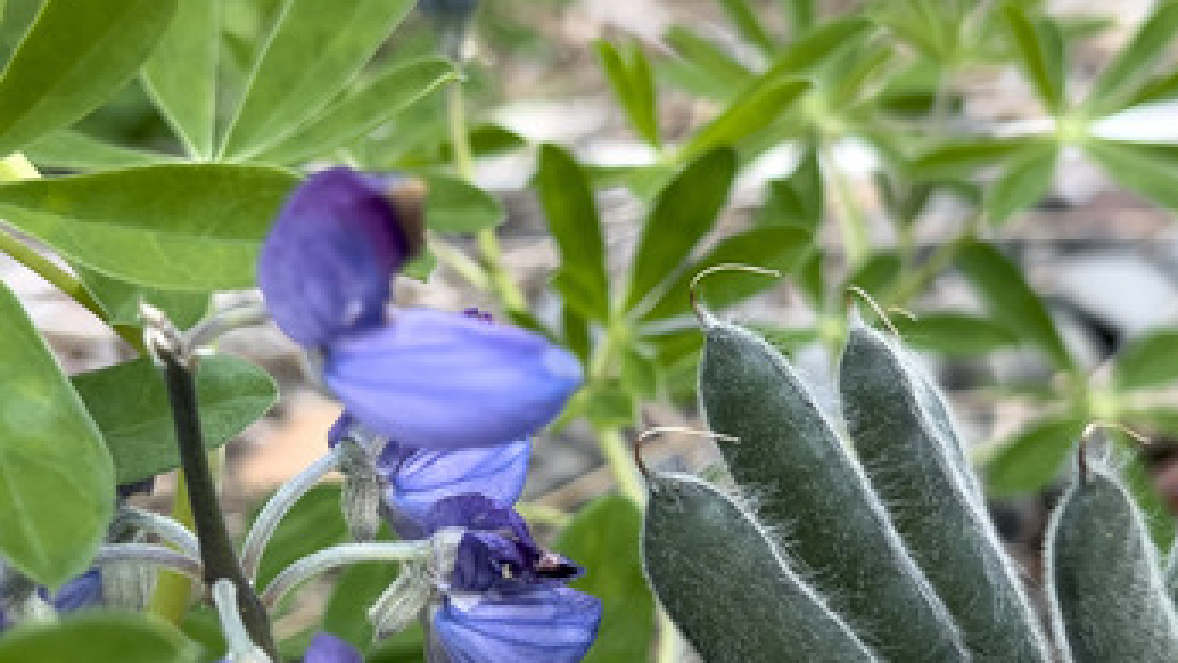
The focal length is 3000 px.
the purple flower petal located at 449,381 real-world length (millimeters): 15
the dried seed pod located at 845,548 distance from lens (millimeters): 193
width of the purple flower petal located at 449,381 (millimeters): 8
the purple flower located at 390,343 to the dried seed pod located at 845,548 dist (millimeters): 34
